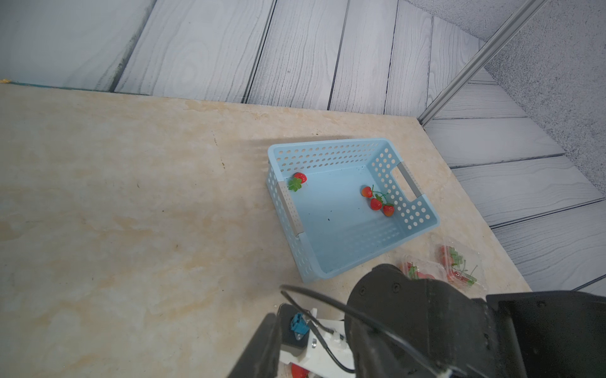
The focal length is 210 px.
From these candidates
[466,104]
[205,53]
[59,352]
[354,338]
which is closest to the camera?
[354,338]

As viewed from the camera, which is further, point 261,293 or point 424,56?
point 424,56

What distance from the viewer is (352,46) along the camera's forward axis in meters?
0.489

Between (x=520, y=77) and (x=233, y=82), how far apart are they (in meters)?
0.762

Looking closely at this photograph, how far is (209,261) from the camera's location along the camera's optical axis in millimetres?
299

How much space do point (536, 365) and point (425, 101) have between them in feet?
2.625

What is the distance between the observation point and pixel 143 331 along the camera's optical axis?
0.789 feet

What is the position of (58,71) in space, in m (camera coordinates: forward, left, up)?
(0.323, 0.379, 0.178)

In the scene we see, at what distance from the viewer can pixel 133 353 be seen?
22.9cm

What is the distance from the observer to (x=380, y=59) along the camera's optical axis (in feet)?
1.788

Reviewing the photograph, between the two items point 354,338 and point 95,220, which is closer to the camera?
point 354,338

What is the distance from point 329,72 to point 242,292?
479mm

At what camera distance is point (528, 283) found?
58.7 cm

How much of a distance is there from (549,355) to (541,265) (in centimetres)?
68.8

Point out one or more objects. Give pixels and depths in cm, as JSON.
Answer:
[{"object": "lone berry", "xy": [301, 177], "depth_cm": 41.4}, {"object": "blue basket", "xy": [327, 157], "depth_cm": 42.5}]

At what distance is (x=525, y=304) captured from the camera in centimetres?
12.8

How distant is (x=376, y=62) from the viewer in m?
0.547

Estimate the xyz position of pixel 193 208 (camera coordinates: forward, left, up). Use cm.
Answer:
(32.4, 17.4, -1.7)
